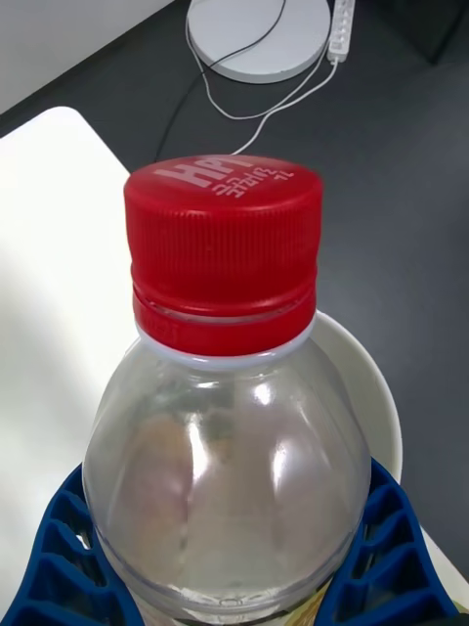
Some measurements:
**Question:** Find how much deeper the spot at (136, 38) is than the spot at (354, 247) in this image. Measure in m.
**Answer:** 0.25 m

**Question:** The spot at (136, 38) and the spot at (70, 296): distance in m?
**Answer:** 1.51 m

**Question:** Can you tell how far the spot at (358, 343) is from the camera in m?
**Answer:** 0.27 m

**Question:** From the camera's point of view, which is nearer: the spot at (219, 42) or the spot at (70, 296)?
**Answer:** The spot at (70, 296)

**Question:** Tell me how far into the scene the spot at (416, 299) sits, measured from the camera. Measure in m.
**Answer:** 1.25 m

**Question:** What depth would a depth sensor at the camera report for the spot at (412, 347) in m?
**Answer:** 1.21 m

